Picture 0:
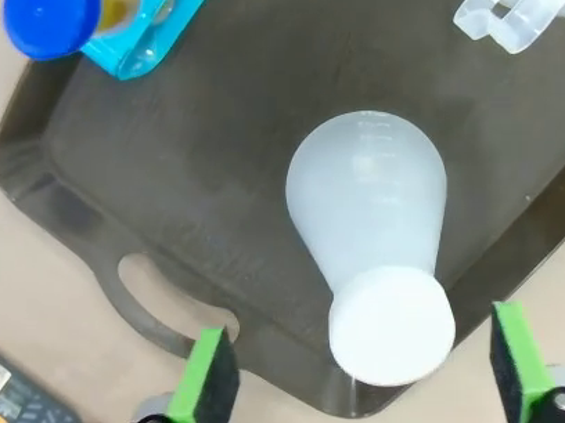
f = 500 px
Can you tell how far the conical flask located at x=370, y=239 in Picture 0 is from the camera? Estimated at 16.7 centimeters.
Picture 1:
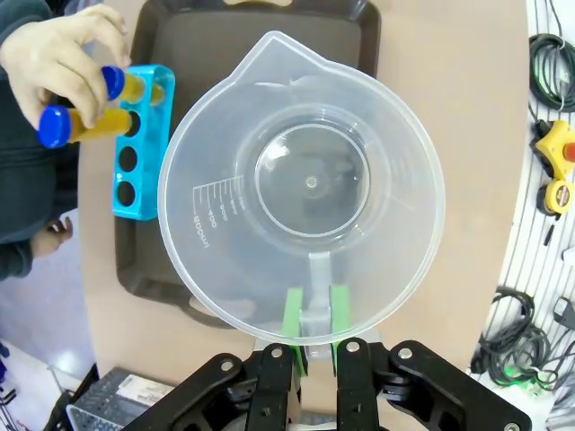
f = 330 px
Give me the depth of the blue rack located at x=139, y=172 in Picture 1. Close to 32.2 centimeters.
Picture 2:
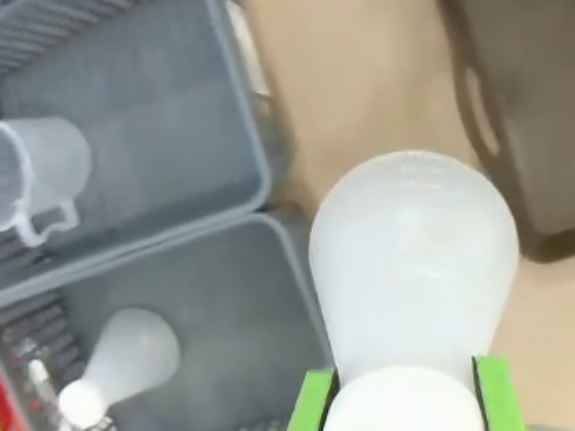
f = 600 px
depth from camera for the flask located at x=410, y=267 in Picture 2 Roughly 16.8 centimeters from the viewpoint.
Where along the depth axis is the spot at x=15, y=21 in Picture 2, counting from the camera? It's roughly 46.6 centimeters from the lens.
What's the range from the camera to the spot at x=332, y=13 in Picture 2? The depth is 51.4 centimeters.
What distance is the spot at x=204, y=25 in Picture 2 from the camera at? Depth: 53.5 centimeters.
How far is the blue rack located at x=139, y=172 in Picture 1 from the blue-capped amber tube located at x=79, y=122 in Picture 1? 10.7 centimeters or so.
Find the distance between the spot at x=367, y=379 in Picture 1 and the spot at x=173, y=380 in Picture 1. Straight line: 46.7 centimeters.
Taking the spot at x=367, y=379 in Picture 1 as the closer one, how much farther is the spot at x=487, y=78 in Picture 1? Looks like 24.1 centimeters.
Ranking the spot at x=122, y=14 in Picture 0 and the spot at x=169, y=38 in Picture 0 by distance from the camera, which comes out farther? The more distant is the spot at x=169, y=38 in Picture 0.
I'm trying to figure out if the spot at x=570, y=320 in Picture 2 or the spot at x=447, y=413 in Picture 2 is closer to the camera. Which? The nearer one is the spot at x=447, y=413 in Picture 2.
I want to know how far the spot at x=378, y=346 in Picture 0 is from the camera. Roughly 14.3 centimeters.
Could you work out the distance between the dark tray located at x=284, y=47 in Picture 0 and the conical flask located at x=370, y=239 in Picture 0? The distance is about 12.5 centimeters.
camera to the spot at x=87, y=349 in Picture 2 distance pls Roughly 61.9 centimeters from the viewpoint.
